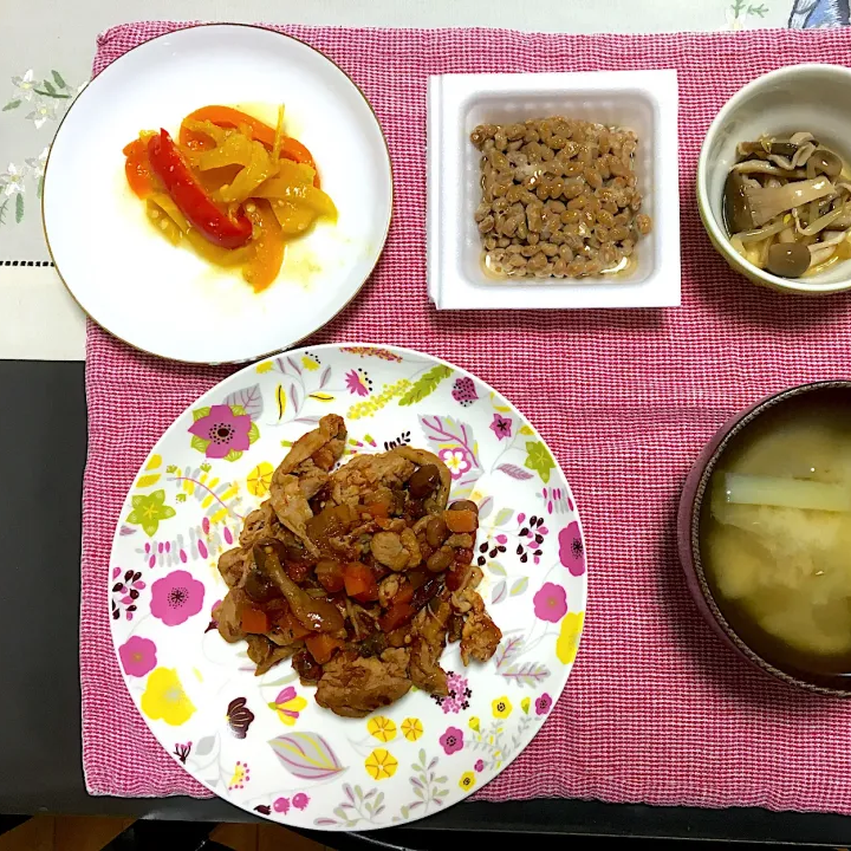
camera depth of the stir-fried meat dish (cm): 42
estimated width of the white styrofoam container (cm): 10
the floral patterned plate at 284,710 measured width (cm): 20
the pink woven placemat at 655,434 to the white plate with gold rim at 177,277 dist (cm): 21
